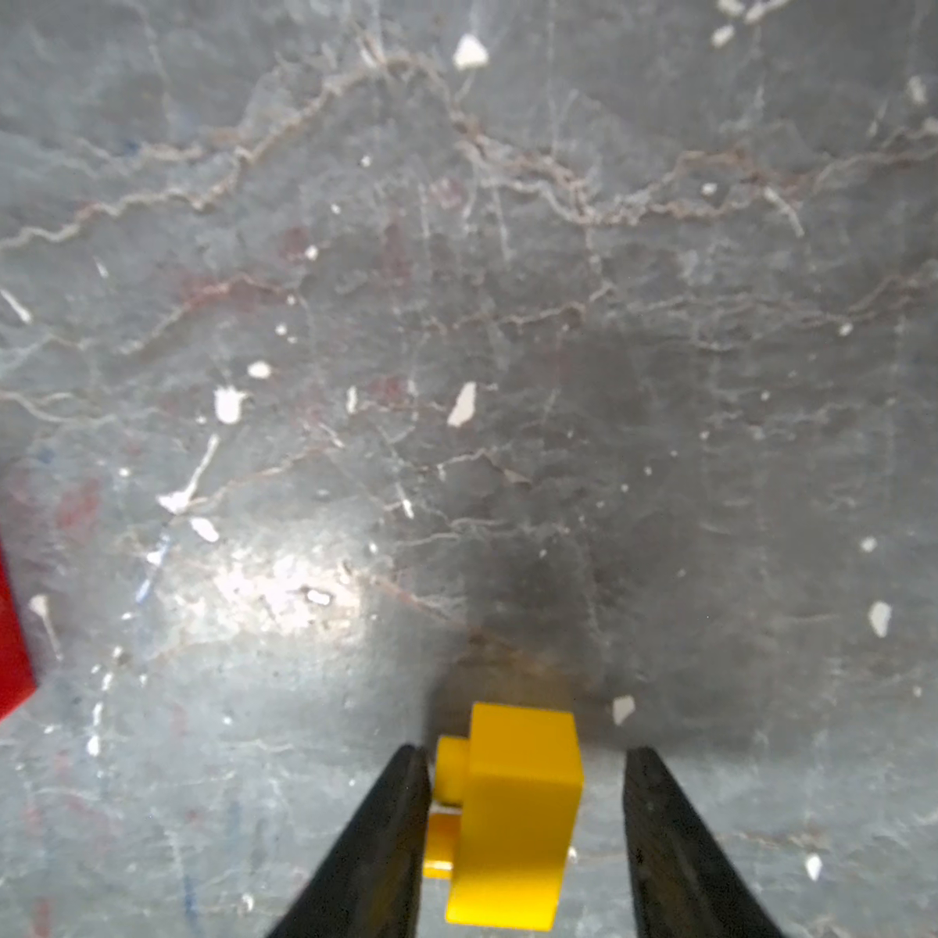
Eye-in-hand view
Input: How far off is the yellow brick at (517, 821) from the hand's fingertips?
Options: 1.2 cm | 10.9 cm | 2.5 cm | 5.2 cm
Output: 1.2 cm
